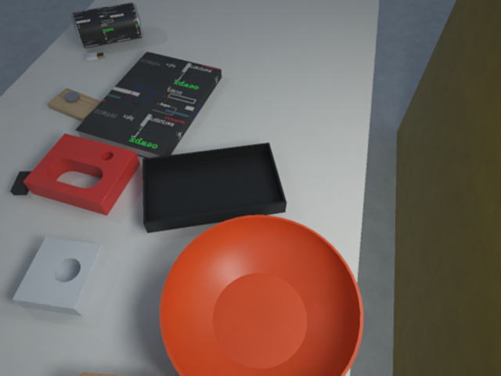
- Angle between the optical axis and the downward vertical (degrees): 37°
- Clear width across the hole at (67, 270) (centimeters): 3 cm
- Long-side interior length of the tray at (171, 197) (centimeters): 18 cm
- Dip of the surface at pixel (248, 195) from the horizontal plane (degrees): 0°
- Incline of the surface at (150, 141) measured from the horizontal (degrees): 0°
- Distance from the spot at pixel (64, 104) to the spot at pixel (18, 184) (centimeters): 17 cm
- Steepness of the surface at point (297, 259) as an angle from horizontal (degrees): 39°
